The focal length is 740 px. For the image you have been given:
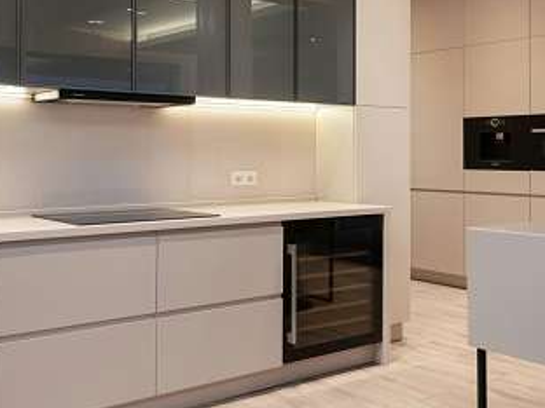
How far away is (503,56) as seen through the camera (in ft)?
18.2

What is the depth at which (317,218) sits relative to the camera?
372 cm

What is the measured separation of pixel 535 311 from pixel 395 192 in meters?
2.36

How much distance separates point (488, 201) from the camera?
5.68 metres

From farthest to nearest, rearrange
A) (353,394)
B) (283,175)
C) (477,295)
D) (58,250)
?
1. (283,175)
2. (353,394)
3. (58,250)
4. (477,295)

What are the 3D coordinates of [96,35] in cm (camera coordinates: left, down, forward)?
(76, -74, 328)

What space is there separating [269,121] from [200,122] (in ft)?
1.55

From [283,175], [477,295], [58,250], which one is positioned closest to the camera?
[477,295]

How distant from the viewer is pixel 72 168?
3606 millimetres

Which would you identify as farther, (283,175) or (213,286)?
(283,175)

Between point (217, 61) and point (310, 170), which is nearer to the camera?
point (217, 61)

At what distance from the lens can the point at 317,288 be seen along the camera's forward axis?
376 cm

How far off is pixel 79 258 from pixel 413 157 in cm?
394

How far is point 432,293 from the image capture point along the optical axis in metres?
5.90

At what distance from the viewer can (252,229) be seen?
353 centimetres

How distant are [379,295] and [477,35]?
2.75m

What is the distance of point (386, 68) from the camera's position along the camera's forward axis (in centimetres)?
432

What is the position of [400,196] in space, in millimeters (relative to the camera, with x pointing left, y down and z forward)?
(-785, -48, 4457)

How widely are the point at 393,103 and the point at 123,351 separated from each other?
2160 mm

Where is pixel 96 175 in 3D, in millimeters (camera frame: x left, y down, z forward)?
(842, -145, 3680)

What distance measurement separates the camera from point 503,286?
219 centimetres

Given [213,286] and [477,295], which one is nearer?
[477,295]

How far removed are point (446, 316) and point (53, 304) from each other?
9.85 feet
